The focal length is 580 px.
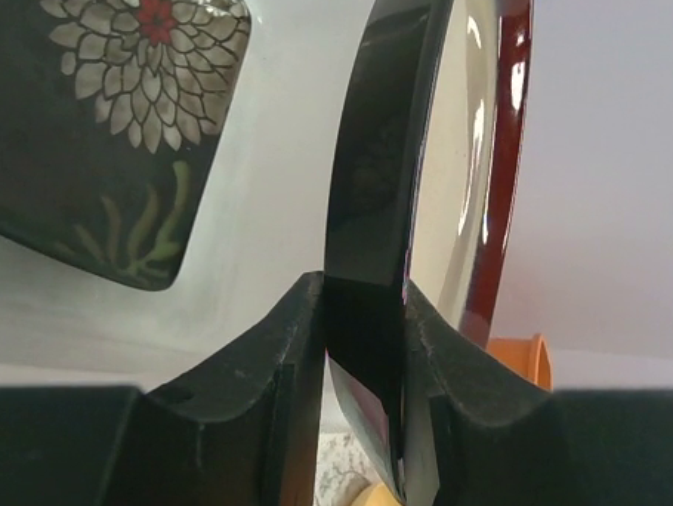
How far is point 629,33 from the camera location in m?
0.428

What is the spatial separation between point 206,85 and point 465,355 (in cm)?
28.2

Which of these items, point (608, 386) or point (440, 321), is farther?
point (608, 386)

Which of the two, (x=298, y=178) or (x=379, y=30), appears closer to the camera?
(x=379, y=30)

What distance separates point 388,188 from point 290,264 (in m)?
0.263

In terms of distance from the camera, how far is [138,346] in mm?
328

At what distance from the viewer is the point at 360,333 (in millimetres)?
120

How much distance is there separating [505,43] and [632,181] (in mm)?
418

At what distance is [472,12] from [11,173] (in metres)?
0.189

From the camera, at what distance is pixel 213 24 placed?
336 millimetres

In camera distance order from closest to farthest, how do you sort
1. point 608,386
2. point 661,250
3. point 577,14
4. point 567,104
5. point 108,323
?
point 108,323
point 577,14
point 567,104
point 661,250
point 608,386

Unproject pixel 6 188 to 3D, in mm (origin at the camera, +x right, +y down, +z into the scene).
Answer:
(-128, -25, 229)

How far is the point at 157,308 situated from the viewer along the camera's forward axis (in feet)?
1.099

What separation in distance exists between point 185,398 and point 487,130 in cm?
21.2

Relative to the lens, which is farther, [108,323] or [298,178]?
[298,178]

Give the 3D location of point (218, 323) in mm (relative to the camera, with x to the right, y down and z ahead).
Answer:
(-75, 44, 376)

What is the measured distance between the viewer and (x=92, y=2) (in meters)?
0.269

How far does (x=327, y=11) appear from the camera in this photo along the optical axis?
15.66 inches

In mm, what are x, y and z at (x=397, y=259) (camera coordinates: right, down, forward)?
(12, 1, 110)

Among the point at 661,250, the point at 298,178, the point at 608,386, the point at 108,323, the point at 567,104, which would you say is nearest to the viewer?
the point at 108,323

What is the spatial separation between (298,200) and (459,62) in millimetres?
187

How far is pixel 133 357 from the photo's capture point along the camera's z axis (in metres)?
0.325

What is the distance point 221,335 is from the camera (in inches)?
14.90
